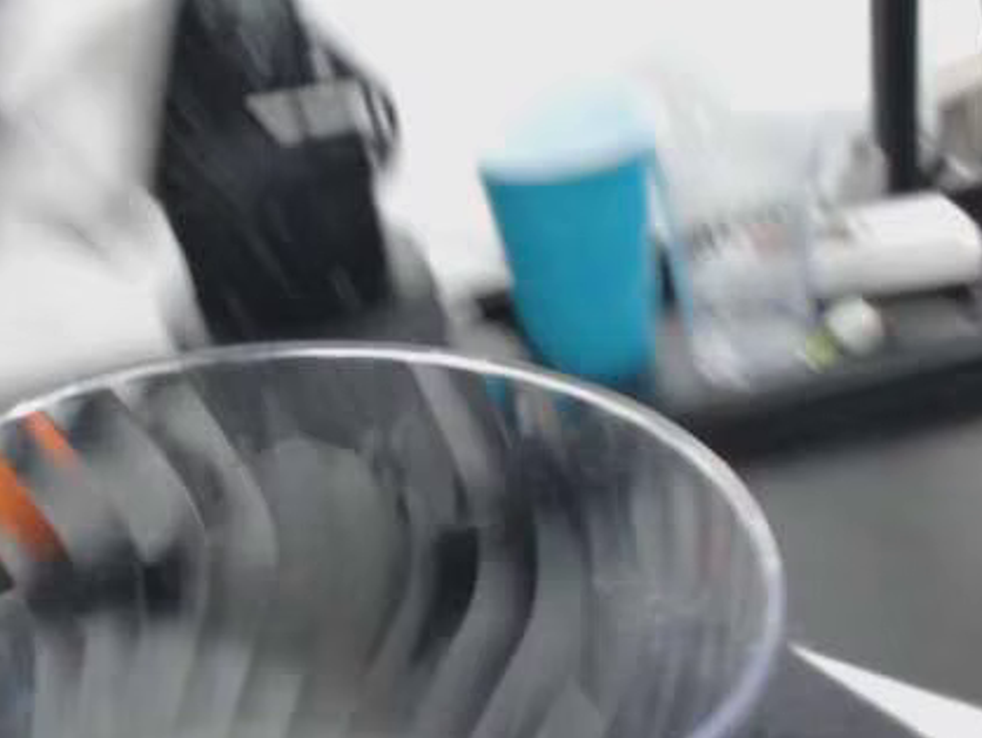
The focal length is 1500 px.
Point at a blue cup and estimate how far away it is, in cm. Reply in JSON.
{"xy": [569, 179], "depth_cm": 66.5}
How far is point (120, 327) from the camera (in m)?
0.884
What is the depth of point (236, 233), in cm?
62.7
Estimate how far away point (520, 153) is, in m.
0.688
